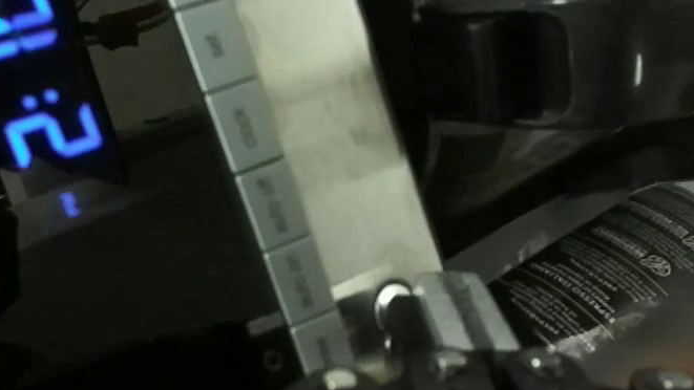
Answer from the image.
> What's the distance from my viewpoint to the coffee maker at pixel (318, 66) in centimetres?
It's about 17.0 cm away.
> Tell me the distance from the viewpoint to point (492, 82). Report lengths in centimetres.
Its depth is about 19.2 cm.
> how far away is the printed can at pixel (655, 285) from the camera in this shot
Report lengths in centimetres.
It's roughly 32.0 cm from the lens.
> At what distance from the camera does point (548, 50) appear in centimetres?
It's 18.1 cm away.
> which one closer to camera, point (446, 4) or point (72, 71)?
Point (72, 71) is closest.
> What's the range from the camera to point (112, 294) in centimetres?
It's roughly 14.3 cm from the lens.
